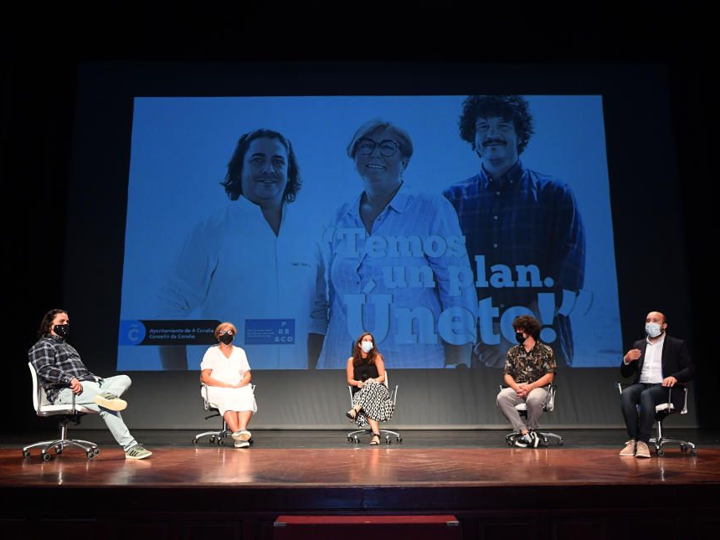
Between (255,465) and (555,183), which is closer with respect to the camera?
(255,465)

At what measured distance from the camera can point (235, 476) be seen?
10.3ft

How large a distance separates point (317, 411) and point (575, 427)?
2563 millimetres

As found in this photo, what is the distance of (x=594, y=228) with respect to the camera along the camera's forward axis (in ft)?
21.5

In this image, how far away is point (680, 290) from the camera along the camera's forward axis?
6520mm

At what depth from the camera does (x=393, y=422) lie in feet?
21.0

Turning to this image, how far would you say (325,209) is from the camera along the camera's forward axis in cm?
670

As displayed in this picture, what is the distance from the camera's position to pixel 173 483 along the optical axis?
9.32 ft

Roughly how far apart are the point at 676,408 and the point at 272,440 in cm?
314

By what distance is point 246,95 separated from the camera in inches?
274

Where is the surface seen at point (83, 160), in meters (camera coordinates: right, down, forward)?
(-2.96, -1.18, 7.00)

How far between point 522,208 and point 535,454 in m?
3.04

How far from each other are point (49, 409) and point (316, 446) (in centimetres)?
184

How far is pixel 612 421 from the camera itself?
20.7 ft

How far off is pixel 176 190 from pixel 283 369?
2.20m

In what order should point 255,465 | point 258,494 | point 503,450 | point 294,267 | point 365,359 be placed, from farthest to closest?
1. point 294,267
2. point 365,359
3. point 503,450
4. point 255,465
5. point 258,494

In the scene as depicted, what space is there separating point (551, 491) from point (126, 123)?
6.01m

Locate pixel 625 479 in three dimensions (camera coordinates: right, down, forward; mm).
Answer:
(1203, 948, 2871)

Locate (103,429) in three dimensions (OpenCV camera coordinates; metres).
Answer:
(-2.61, 1.62, 6.63)

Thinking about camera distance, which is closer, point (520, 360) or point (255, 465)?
point (255, 465)

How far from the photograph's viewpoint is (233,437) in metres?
5.03

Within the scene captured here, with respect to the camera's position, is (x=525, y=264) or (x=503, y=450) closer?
(x=503, y=450)

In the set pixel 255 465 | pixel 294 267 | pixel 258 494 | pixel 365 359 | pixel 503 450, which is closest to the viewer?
pixel 258 494
